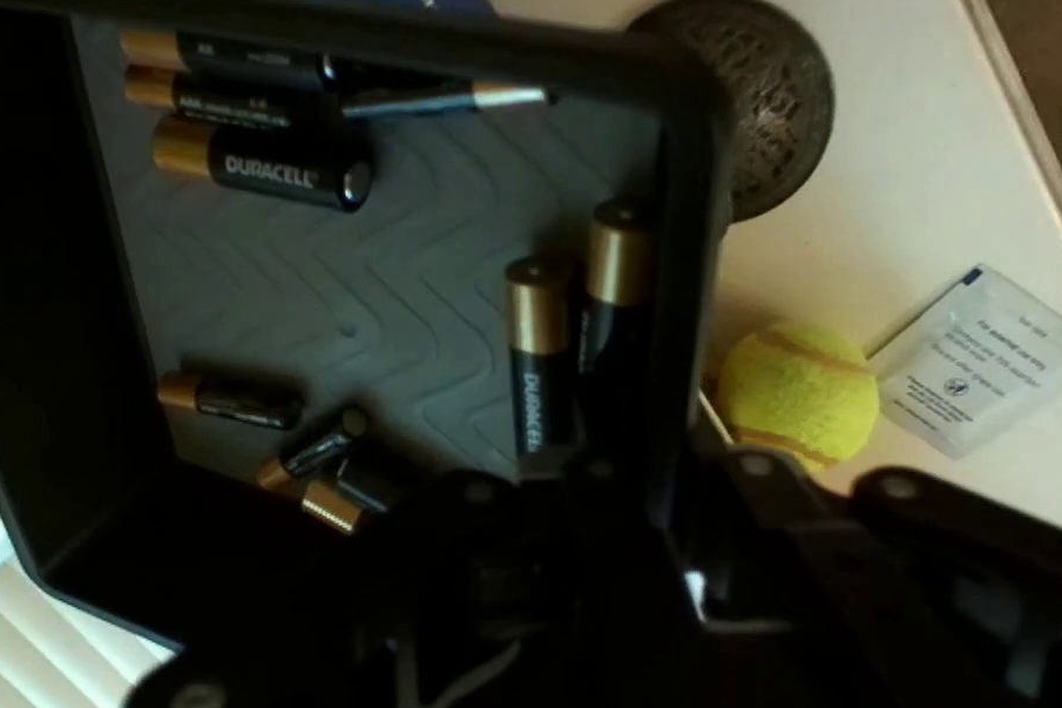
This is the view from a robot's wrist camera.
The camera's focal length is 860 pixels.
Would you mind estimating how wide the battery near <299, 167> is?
approx. 0.012 meters
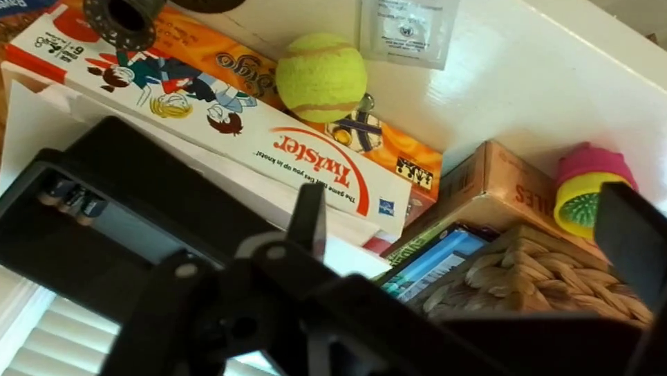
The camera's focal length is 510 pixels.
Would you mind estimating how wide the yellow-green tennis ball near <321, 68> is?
approx. 0.061 meters
